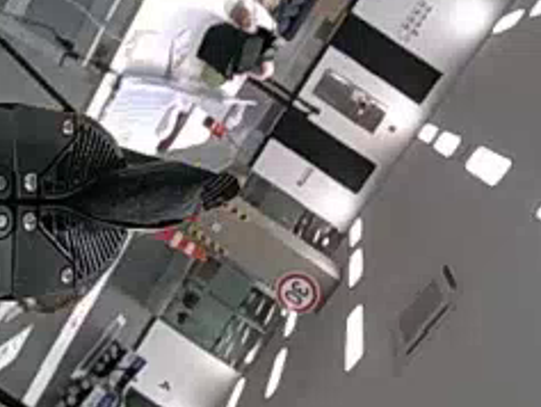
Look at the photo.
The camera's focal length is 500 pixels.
What's the length of the vector from the spot at column 156, row 33 to the spot at column 217, row 218? Answer in meters. No need to be exact.

7.0 m or so.

How far is it from the spot at column 71, row 321 over to the spot at column 138, row 101? Answer in meters. No need to be exact.

About 4.5 m apart.

Does the spot at column 217, row 218 or the spot at column 71, row 321 sit farther from the camera?

The farther one is the spot at column 217, row 218.

In this picture, how far from the camera is the spot at column 181, row 394? Answer in meters. No need to be exact.

Looks like 10.0 m.

how far away is the spot at column 425, row 161 from the camera in this shot
Answer in meters. No need to be exact.

That's 7.7 m.

